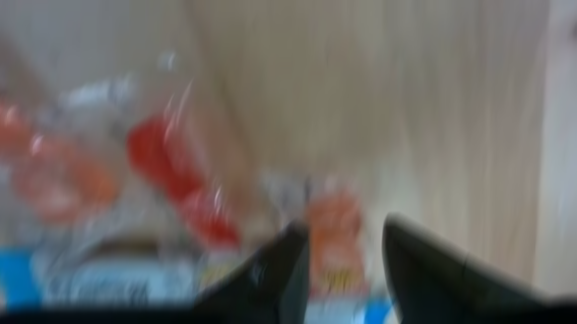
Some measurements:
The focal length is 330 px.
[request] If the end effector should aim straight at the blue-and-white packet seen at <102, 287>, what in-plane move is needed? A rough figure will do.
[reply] Left: 8 cm; down: 2 cm
